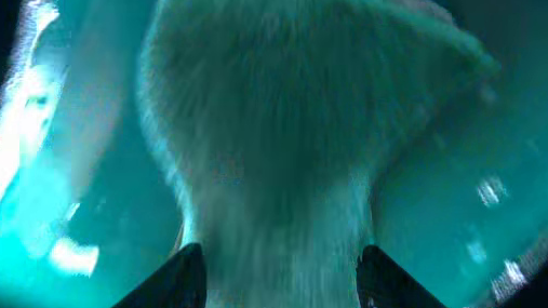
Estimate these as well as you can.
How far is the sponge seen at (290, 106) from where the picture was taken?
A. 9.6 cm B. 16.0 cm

A

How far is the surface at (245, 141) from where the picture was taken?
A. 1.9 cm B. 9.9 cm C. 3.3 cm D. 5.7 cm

B

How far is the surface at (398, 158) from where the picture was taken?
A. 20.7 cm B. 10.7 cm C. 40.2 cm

B

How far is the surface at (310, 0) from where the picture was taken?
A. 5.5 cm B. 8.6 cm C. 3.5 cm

B

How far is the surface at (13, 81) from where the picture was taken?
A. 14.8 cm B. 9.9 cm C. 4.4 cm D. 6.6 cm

B

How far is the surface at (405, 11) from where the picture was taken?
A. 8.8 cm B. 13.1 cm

A

